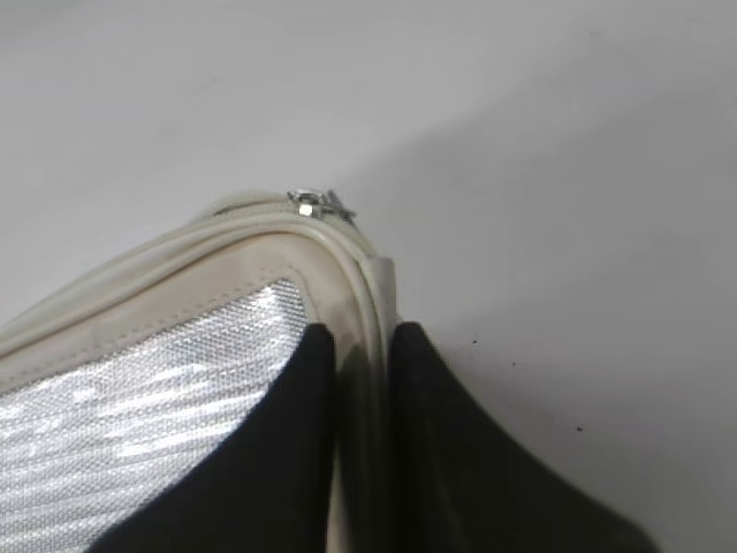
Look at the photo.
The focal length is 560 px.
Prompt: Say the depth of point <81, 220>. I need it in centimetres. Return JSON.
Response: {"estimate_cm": 36.9}

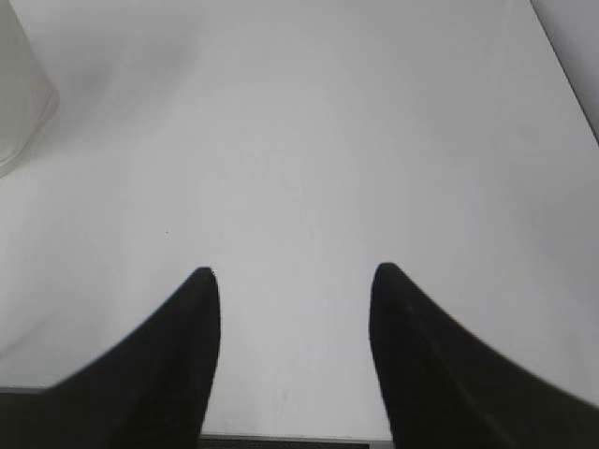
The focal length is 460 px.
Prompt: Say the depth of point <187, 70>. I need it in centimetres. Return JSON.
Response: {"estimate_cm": 49.6}

